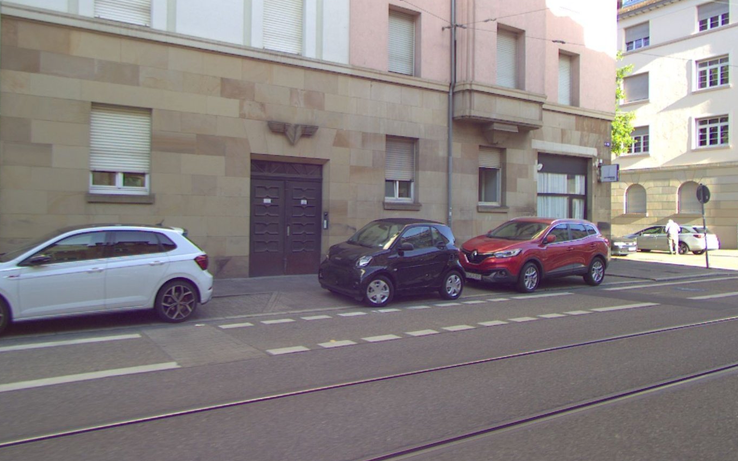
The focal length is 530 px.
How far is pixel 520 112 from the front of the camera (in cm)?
1710

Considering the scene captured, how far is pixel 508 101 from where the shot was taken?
55.1 feet

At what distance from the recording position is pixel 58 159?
10.2 meters

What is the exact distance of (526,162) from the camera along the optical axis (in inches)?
716

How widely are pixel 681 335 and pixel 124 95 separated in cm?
1071

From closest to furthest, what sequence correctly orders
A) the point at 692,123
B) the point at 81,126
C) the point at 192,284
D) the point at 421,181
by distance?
the point at 192,284
the point at 81,126
the point at 421,181
the point at 692,123

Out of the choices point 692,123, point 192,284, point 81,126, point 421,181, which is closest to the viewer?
point 192,284

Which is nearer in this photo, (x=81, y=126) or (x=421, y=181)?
(x=81, y=126)

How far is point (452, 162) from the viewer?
16.3 m

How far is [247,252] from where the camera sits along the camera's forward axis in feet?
42.2

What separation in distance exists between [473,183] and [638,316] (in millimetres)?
8476

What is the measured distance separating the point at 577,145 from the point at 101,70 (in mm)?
15992

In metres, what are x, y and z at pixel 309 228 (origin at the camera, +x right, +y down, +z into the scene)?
(-1.56, -0.04, 13.87)

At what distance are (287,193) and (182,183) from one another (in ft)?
9.18

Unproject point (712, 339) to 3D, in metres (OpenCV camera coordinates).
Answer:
(4.32, 1.32, 7.18)

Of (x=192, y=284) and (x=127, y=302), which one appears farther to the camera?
(x=192, y=284)

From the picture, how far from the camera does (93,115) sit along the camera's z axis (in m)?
10.7

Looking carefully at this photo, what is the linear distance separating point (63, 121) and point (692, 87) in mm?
34335

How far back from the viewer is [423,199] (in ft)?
51.5

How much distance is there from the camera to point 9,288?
262 inches

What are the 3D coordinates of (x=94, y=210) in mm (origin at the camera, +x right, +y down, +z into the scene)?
(-5710, -395, 10597)

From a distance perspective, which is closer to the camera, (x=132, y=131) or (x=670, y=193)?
(x=132, y=131)

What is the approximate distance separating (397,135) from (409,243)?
598cm
